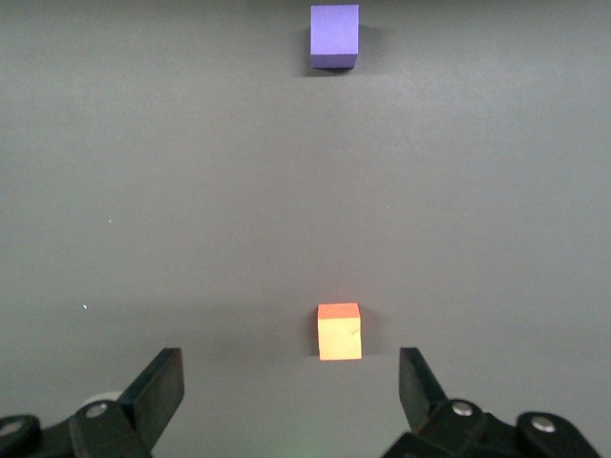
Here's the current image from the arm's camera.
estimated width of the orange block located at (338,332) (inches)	2.5
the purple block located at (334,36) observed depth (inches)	18.8
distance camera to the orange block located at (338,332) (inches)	21.0
